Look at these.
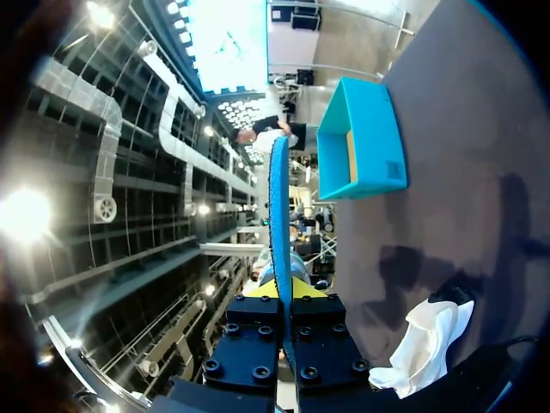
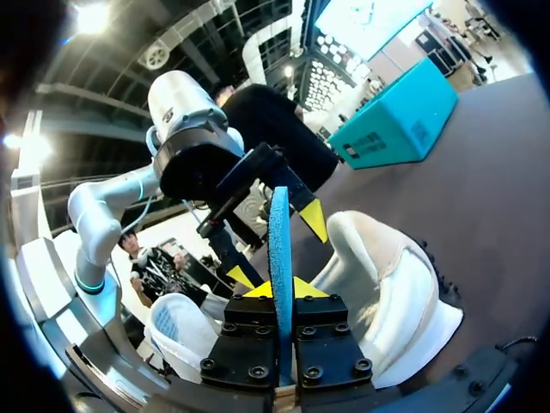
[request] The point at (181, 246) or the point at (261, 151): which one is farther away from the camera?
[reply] The point at (181, 246)
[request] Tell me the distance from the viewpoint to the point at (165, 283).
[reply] About 111 cm
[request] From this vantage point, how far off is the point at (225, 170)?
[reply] About 17 cm
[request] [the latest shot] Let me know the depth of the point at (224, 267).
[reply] About 18 cm
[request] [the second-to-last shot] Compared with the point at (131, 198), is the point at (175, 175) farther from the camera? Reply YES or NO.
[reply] YES
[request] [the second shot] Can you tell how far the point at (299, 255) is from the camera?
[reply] About 44 cm
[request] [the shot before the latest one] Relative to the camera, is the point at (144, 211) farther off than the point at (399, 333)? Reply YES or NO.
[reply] YES
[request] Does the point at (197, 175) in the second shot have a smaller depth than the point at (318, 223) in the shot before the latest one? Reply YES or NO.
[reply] YES
